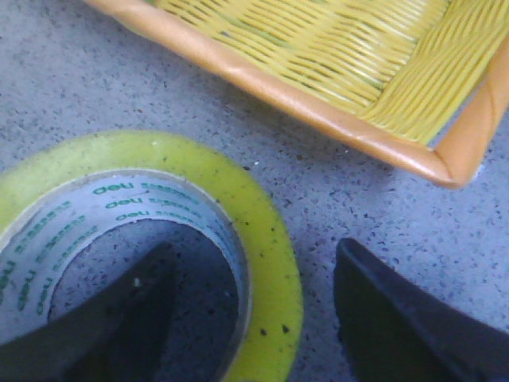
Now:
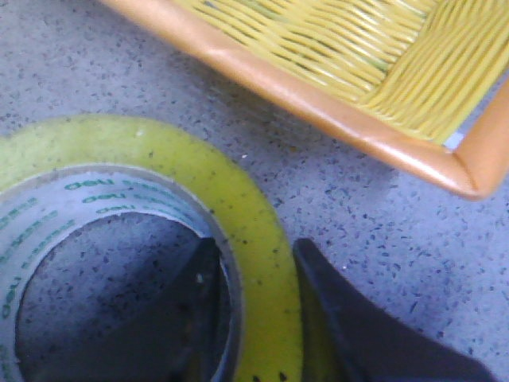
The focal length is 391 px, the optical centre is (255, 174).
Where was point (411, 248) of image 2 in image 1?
[409, 244]
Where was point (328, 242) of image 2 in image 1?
[332, 238]
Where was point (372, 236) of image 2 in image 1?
[373, 233]
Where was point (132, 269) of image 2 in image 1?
hidden
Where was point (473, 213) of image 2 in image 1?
[465, 214]
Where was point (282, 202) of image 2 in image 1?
[291, 203]
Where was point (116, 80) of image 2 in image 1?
[145, 99]
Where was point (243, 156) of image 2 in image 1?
[256, 163]
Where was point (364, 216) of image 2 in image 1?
[365, 215]
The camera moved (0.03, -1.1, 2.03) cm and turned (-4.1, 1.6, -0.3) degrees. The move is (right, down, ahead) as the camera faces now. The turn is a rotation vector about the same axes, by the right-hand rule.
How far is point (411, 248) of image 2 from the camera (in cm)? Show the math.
Same point in image 1: (409, 244)
Lens distortion: small
With the camera's turn undone = (409, 244) rotated by (4.1, -1.6, 0.3) degrees = (395, 216)
Disparity in y = 216 - 248 = -32 px
Pixels from centre = 216 - 174 = 42 px
Depth = (focal length * move down - pixels from centre * move ahead) / disparity = (391 * (-1.1) - 42 * 2.03) / (-32) = (-430.1 - 85.26) / (-32) = -515.36 / (-32) = 16.1 cm
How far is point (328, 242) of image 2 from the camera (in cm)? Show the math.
Same point in image 1: (332, 238)
Lens distortion: small
With the camera's turn undone = (332, 238) rotated by (4.1, -1.6, 0.3) degrees = (320, 210)
Disparity in y = 210 - 242 = -32 px
Pixels from centre = 210 - 174 = 36 px
Depth = (focal length * move down - pixels from centre * move ahead) / disparity = (391 * (-1.1) - 36 * 2.03) / (-32) = (-430.1 - 73.08) / (-32) = -503.18 / (-32) = 15.7 cm
